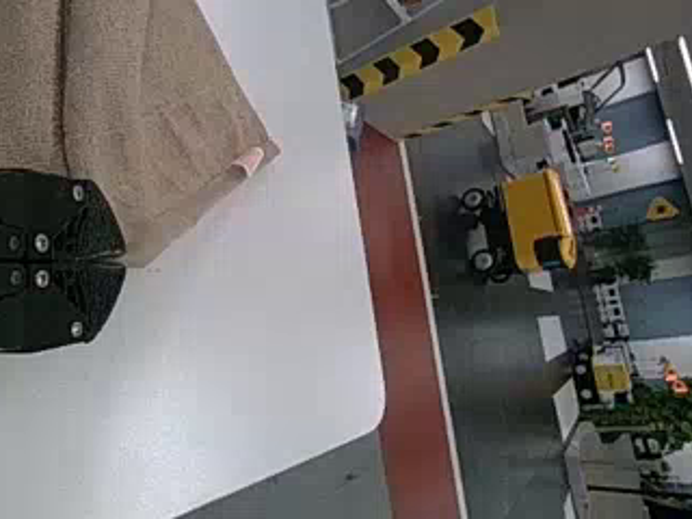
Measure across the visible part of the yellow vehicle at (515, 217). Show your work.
Physical span ≈ 72.2 cm
Opposite edges: (508, 181), (527, 270)
Span in pixels = √((527 − 508)² + (270 − 181)²) = 91 px
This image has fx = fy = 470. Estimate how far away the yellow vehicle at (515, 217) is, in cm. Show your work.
Depth = focal length × physical span / span in pixels = 470 × 72.2 / 91 = 372.9 cm
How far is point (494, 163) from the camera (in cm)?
555.3
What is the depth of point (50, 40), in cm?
24.1
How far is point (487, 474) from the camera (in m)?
3.174
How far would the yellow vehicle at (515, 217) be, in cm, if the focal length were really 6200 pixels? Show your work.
Depth = focal length × physical span / span in pixels = 6200 × 72.2 / 91 = 4919.1 cm
